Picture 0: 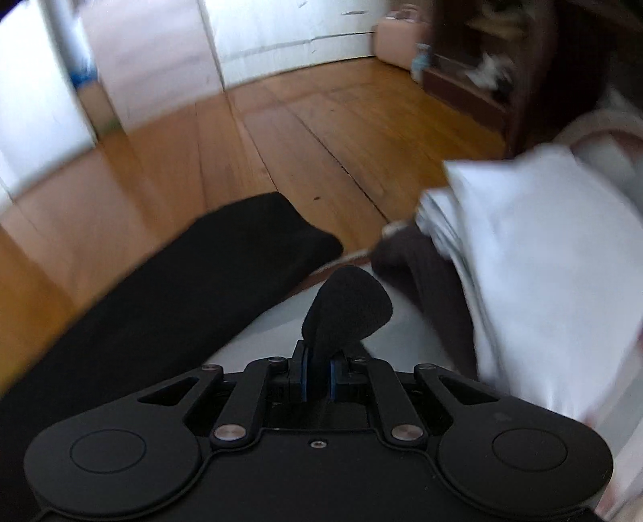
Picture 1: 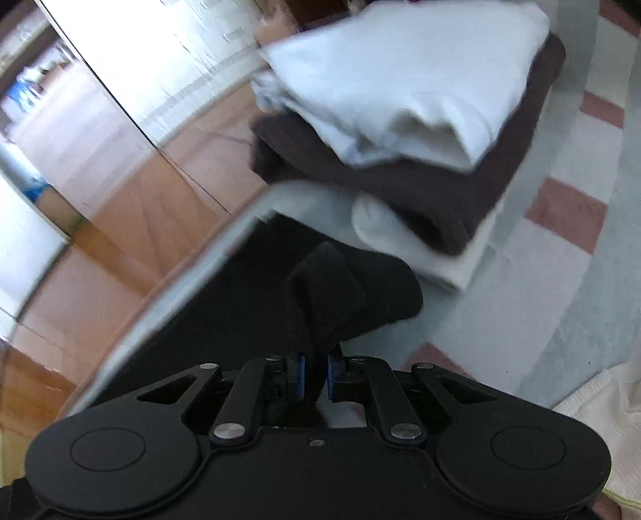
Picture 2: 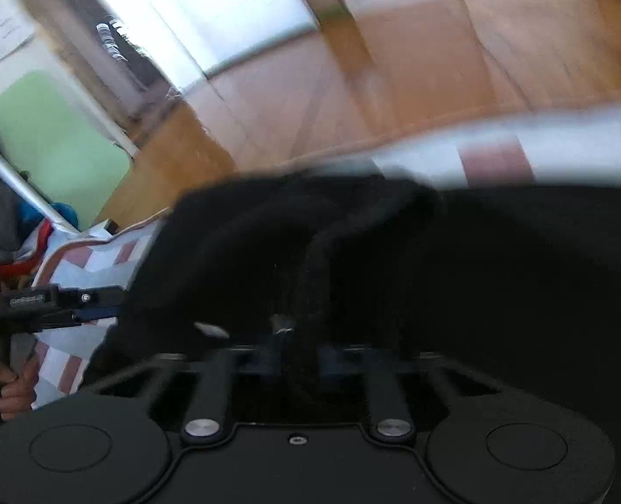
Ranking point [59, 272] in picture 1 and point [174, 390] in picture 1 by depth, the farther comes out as point [59, 272] in picture 1.
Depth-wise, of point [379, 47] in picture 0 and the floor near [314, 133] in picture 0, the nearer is the floor near [314, 133] in picture 0.
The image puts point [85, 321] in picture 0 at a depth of 0.366 m.
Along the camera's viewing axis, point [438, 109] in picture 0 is 0.671 m out.
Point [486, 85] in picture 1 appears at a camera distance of 0.145 m.
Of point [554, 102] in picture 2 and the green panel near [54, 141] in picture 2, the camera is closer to point [554, 102] in picture 2.
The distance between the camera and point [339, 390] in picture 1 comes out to 0.088 m.
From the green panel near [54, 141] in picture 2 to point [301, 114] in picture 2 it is 0.847 m.
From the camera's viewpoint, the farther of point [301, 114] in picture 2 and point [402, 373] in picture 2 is point [301, 114] in picture 2.
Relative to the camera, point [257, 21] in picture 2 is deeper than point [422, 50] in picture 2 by 0.655 m.
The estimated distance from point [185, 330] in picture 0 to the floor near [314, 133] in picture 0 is 0.503 m.
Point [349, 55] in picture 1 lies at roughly 0.212 m from the camera.
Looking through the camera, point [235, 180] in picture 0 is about 0.548 m away.
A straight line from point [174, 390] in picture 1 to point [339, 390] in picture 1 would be 0.050 m long.
